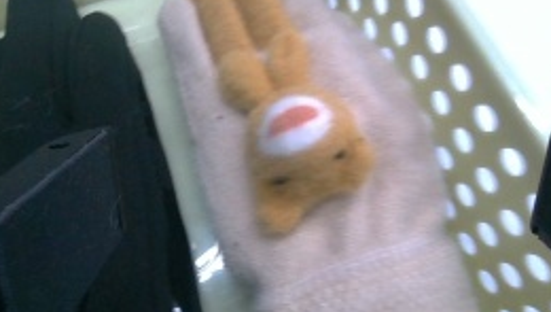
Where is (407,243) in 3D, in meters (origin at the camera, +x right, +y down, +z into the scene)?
(0.042, 0.027, 0.142)

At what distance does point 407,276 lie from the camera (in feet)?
0.453

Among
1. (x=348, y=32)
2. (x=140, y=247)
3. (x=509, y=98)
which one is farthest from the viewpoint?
(x=348, y=32)

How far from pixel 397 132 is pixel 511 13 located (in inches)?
5.12

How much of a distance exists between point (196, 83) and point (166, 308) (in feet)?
0.268

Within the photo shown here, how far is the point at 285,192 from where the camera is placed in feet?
0.466

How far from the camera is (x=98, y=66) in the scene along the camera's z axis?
0.614 feet

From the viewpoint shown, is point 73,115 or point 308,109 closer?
point 308,109

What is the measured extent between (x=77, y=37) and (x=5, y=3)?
5.0 centimetres

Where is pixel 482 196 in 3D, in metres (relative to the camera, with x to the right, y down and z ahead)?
(0.067, 0.013, 0.145)

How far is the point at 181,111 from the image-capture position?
201mm

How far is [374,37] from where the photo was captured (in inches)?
6.98

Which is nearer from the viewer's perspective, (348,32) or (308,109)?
(308,109)

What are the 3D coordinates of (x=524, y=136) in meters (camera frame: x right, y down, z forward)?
(0.069, -0.005, 0.123)

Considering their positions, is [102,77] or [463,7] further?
[102,77]

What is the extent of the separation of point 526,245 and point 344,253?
0.179ft

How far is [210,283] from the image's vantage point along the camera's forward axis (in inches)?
6.80

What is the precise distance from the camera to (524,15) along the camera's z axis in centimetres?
23.4

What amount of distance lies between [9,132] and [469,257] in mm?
167

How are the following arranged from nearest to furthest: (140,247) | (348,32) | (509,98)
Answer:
(509,98)
(140,247)
(348,32)

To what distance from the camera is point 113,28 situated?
0.668 ft

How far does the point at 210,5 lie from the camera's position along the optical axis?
18.6cm

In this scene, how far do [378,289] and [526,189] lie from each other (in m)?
0.052
